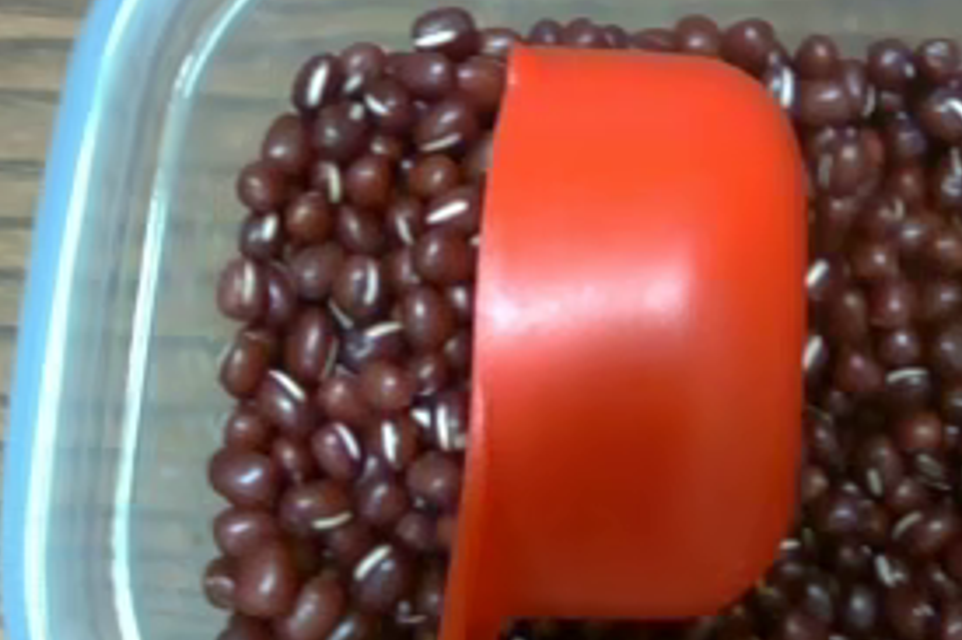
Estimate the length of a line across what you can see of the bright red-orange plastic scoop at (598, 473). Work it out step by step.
Real size ~ 3.1 cm
Opposite edges: (467, 460), (791, 493)
Size in pixels = sqrt((791 - 467)**2 + (493 - 460)**2) = 326 px
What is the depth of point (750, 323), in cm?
10.0
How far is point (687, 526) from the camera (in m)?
0.102
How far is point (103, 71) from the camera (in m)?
0.105
